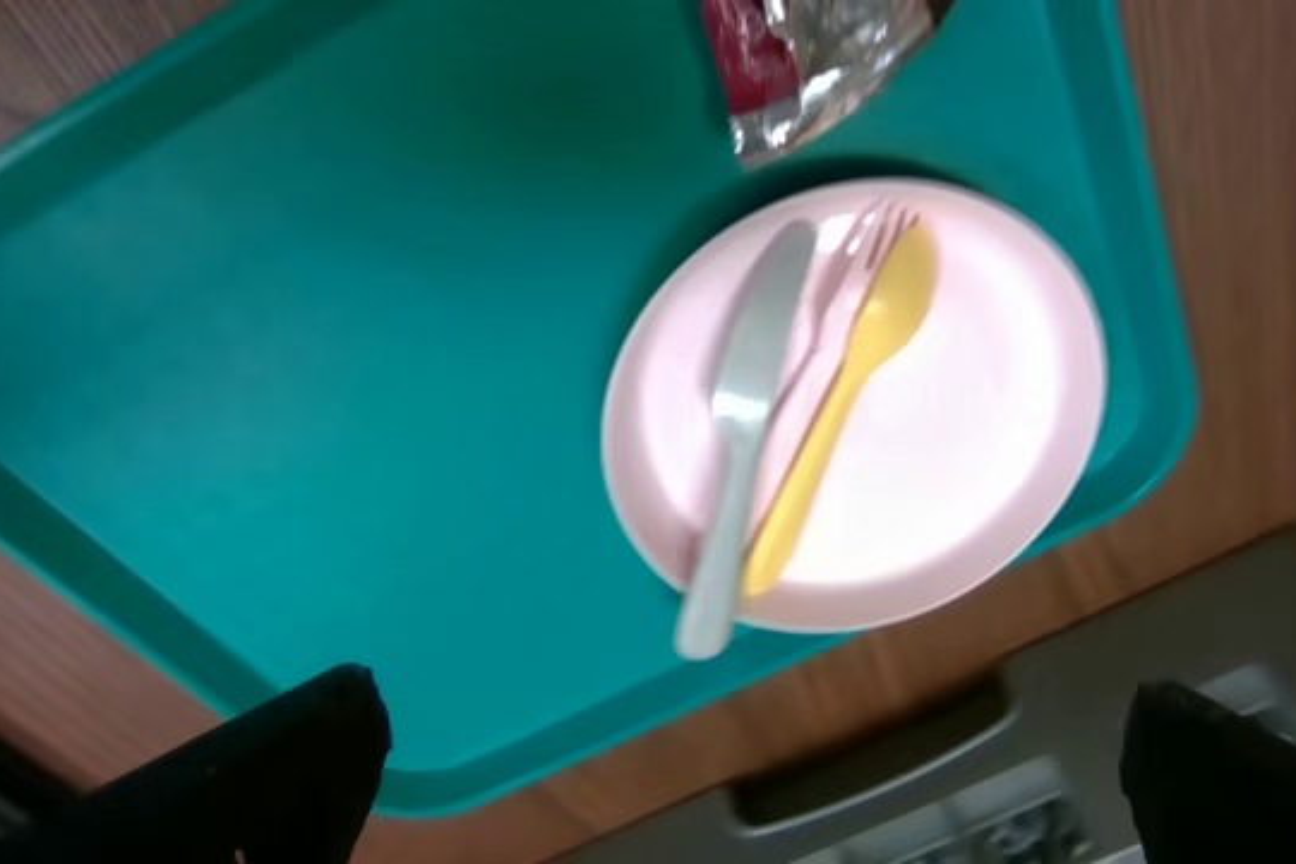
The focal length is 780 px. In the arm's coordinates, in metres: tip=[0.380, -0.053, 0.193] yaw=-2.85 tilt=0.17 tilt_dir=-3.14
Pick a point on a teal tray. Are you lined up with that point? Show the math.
Teal tray: pixel (339, 231)
Where the gripper would land: (662, 256)
Offset right in the image ≈ -0.103 m
Offset up in the image ≈ 0.011 m
Image right, in the arm's axes = (cos(yaw), sin(yaw)) = (cos(-2.85), sin(-2.85)) = (-0.958, -0.287)
Image up, in the arm's axes = (-sin(yaw), cos(yaw)) = (0.287, -0.958)
Move = offset right * image right + offset up * image up = -0.103 * (-0.958, -0.287) + 0.011 * (0.287, -0.958) = (0.102, 0.019) m
Target = tip + move = (0.380, -0.053) + (0.102, 0.019) = (0.482, -0.034) m
Length of the move = sqrt(0.102^2 + 0.019^2) = 0.104 m
Lined up (within 0.02 m)? 0.104 >= 0.02, so no
